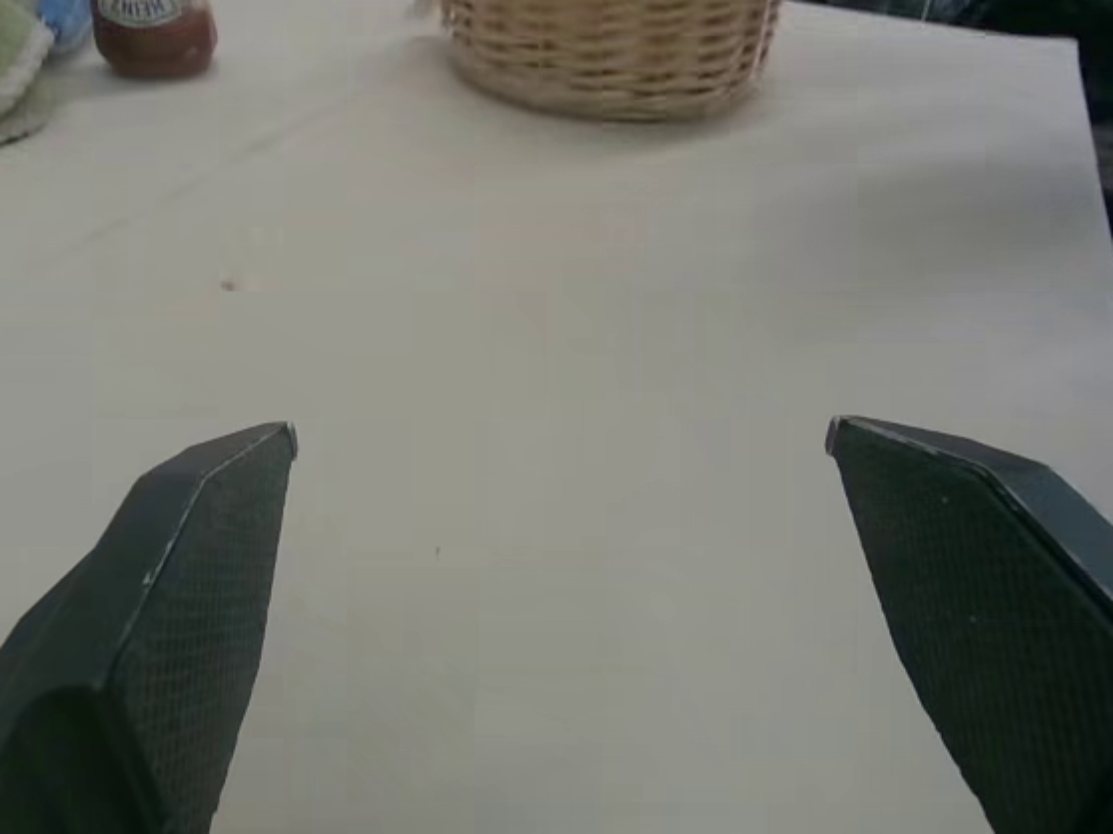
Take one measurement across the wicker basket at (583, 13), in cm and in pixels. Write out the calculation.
Actual size ≈ 17.5 cm
Endpoints: (441, 13), (776, 13)
Size in pixels = 776 - 441 = 335 px
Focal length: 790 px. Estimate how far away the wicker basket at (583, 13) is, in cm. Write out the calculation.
Distance = focal length * actual size / size in pixels = 790 * 17.5 / 335 = 41.3 cm
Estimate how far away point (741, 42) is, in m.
0.393
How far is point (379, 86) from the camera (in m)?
0.447
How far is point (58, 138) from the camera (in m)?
0.389
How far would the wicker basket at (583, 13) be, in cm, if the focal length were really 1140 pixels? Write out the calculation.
Distance = focal length * actual size / size in pixels = 1140 * 17.5 / 335 = 59.6 cm
